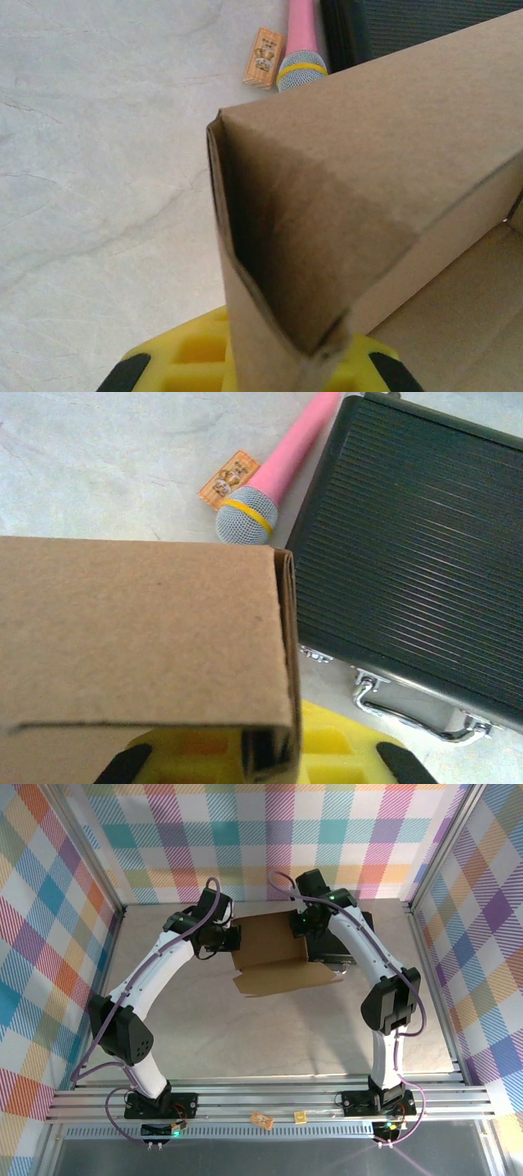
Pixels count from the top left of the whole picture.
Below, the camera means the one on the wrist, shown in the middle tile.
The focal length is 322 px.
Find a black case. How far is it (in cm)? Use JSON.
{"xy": [409, 555], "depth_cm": 23.2}
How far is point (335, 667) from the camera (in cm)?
29.2
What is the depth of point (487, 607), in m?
0.225
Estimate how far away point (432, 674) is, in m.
0.226
